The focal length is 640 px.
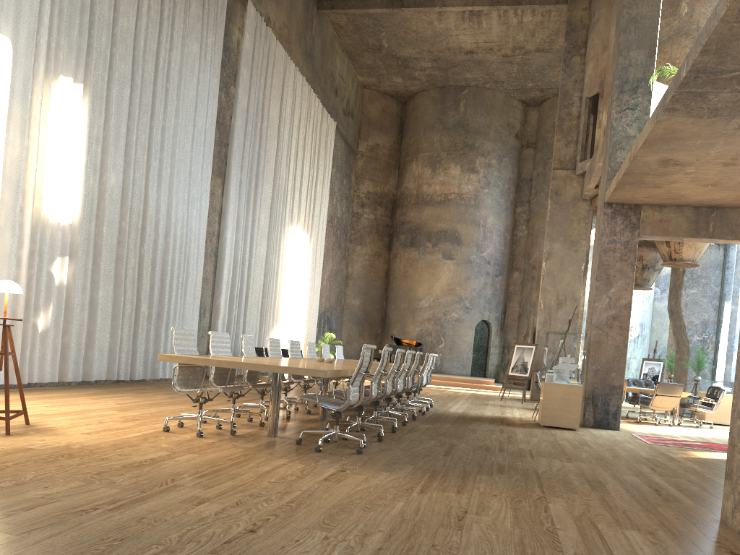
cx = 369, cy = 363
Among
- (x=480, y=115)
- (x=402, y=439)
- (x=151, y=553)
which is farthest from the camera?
(x=480, y=115)

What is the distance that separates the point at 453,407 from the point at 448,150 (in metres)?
15.4

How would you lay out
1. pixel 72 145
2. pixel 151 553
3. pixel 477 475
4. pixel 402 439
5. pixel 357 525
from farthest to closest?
pixel 72 145 > pixel 402 439 > pixel 477 475 > pixel 357 525 > pixel 151 553

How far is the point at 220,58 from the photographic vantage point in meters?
13.4

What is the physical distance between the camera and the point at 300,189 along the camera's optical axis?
62.3 ft

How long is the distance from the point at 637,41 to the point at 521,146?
15770mm

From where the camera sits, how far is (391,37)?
21419 millimetres

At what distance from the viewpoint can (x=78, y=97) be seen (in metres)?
9.22

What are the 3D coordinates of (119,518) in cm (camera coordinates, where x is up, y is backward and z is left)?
(-78, -321, 126)

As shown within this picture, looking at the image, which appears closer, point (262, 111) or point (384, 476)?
point (384, 476)

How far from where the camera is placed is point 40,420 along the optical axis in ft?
20.3

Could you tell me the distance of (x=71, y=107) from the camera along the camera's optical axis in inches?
361

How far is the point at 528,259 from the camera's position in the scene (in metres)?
25.6

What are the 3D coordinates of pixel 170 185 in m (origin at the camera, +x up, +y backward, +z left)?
(3.33, -11.89, 3.73)

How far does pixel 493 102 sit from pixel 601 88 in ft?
28.1

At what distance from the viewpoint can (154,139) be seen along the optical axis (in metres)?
11.2

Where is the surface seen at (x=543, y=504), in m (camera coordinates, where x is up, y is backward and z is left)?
(-0.99, -4.45, -1.21)

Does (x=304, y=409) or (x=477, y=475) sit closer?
(x=477, y=475)

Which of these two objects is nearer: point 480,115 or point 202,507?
point 202,507

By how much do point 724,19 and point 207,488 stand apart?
534 centimetres

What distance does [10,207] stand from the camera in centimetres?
820

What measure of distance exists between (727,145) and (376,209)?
760 inches

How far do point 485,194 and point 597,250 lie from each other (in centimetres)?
1458
